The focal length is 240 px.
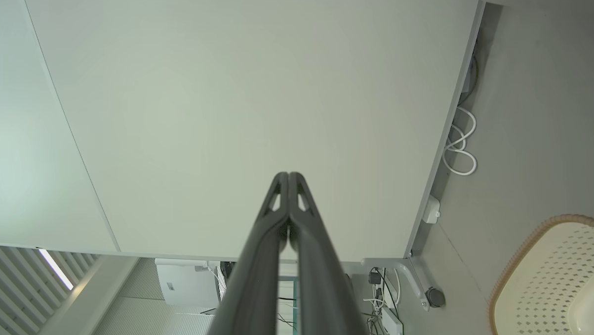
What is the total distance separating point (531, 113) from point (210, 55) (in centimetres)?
77.9

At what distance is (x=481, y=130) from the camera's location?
0.68 metres

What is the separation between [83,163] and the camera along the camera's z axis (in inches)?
30.59

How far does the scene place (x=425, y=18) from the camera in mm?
587

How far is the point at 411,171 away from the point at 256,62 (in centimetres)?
58.4

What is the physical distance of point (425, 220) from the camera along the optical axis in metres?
0.91

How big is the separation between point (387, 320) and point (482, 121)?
1111 mm

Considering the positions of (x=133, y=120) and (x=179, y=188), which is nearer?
(x=133, y=120)

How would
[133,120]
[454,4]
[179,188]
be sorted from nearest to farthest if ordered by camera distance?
[454,4] < [133,120] < [179,188]

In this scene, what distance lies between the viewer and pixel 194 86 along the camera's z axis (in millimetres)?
664

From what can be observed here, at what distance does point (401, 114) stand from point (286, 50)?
373 millimetres

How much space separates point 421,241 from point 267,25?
0.97m

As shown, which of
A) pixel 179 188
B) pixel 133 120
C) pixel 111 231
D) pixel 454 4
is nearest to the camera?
pixel 454 4

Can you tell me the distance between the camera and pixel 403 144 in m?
0.75

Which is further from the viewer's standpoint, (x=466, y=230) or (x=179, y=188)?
(x=179, y=188)

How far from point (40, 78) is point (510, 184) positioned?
130.0 centimetres

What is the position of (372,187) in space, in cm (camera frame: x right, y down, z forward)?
(25.3, 6.7, 82.1)

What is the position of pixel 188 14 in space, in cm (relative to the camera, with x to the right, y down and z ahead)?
(-27.0, -38.0, 58.0)

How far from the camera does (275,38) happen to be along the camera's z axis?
0.61 metres

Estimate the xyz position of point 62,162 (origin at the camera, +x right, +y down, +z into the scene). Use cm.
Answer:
(-80.3, -1.9, 77.5)

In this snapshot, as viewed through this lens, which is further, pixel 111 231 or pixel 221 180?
pixel 111 231

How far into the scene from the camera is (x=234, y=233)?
923mm

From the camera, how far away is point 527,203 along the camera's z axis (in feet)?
1.75
